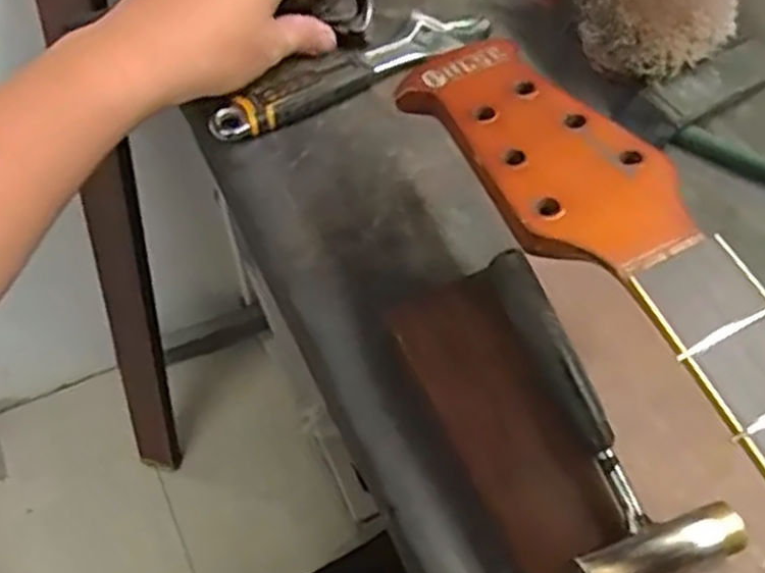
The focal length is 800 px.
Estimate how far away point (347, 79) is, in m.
0.520
